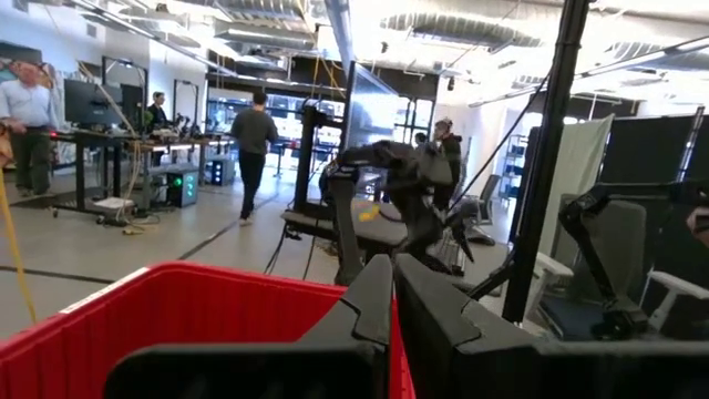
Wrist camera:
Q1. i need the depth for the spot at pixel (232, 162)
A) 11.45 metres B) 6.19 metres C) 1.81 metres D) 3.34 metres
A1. B)

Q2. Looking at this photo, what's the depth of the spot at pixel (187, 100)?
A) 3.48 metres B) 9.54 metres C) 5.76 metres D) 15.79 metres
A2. C)

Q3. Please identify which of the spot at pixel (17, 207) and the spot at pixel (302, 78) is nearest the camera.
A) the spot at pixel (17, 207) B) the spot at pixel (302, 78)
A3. A)

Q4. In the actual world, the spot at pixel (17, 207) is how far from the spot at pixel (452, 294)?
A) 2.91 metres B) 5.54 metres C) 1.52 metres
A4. B)

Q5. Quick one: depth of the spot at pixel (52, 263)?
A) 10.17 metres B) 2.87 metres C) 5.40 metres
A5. B)

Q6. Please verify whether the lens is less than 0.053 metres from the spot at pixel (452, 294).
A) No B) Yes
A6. A)

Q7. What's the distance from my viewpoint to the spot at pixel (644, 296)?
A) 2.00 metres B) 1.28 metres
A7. A)

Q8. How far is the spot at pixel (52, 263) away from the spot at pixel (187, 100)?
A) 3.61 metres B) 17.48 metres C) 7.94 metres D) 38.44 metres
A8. A)

